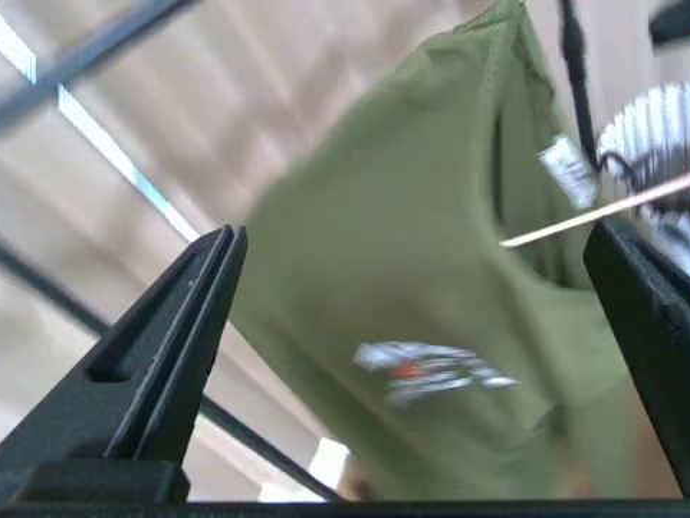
**Question:** Which sits closer to the camera, the surface at x=145, y=58 or the surface at x=687, y=154, in this frame?
**Answer:** the surface at x=145, y=58

**Question:** Give the depth of the surface at x=155, y=105 relative to the camera. Roughly is fine.
**Answer:** 0.64 m

**Question:** Find the depth of the surface at x=72, y=241. Roughly is fine.
**Answer:** 0.67 m

**Question:** Depth reading at the surface at x=189, y=177? Roughly is fine.
**Answer:** 0.71 m

**Question:** depth check: the surface at x=408, y=43 vs the surface at x=672, y=72, which is farther
**Answer:** the surface at x=672, y=72

